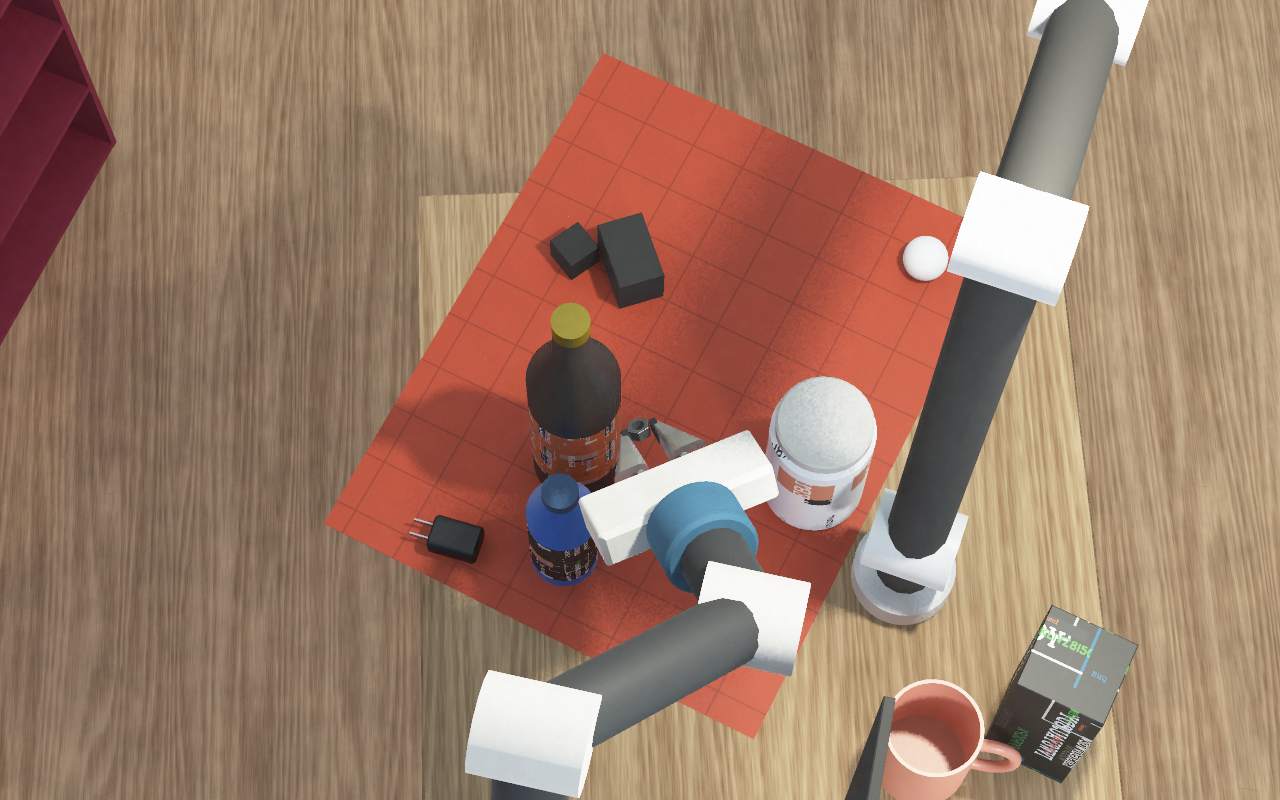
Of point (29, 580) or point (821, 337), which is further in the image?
point (29, 580)

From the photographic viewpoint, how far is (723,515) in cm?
172.3

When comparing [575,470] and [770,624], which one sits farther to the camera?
[575,470]

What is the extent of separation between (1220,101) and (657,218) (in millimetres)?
1285

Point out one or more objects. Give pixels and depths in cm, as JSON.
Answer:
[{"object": "nut", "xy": [635, 431], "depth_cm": 185.1}, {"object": "charger", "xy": [453, 538], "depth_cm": 209.3}]

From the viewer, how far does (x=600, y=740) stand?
1.549 metres

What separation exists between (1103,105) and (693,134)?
3.750ft

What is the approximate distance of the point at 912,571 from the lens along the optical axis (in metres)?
1.992

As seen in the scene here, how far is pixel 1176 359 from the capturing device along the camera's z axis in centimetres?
311.8

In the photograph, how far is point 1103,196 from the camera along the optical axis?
3.201 metres

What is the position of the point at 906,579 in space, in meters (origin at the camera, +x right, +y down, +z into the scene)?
(0.216, 0.146, 2.014)

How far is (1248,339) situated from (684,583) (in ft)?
5.188

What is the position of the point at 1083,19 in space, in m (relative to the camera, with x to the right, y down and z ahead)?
(0.296, -0.254, 1.659)

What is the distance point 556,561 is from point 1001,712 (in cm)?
38.1

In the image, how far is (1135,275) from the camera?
3.160 meters

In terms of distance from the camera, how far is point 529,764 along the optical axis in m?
1.503

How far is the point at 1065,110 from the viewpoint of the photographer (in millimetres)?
1597

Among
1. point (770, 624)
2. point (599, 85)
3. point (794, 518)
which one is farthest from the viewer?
point (599, 85)
